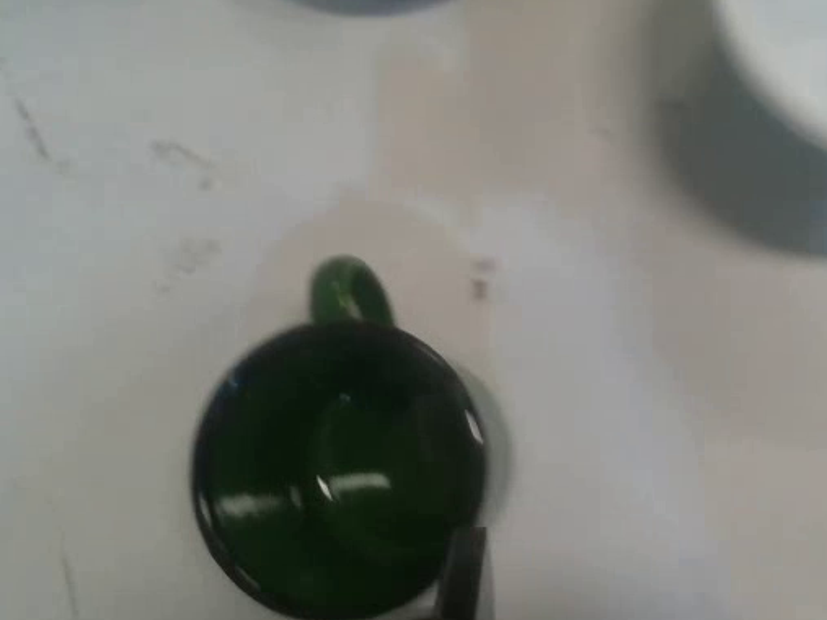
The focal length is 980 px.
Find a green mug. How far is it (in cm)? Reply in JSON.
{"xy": [340, 470], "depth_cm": 36.3}
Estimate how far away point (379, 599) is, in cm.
28.8
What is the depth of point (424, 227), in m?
0.363
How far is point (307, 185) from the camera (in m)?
0.370
